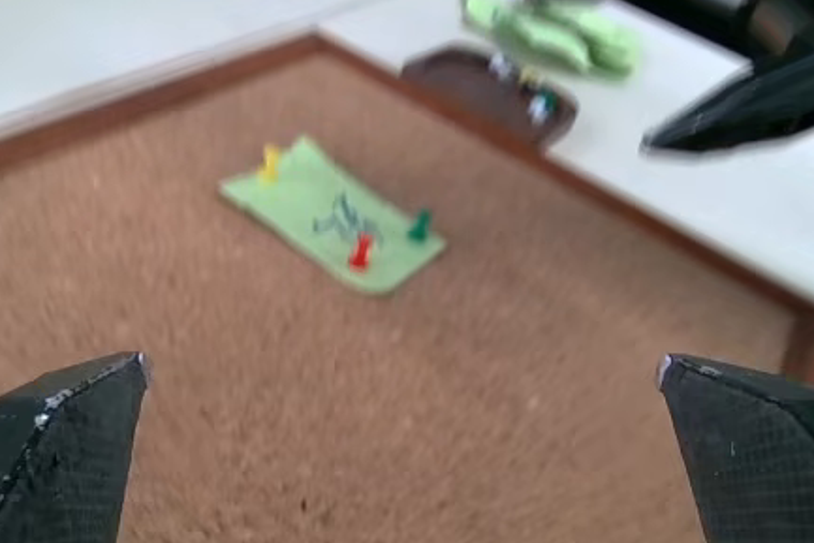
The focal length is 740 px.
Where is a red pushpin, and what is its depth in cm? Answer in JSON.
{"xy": [358, 260], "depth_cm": 26.5}
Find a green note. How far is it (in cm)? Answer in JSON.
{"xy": [316, 203], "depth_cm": 28.5}
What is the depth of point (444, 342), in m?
0.249
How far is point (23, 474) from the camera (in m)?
0.068
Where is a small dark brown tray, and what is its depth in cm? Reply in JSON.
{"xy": [453, 72], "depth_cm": 42.2}
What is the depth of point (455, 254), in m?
0.287
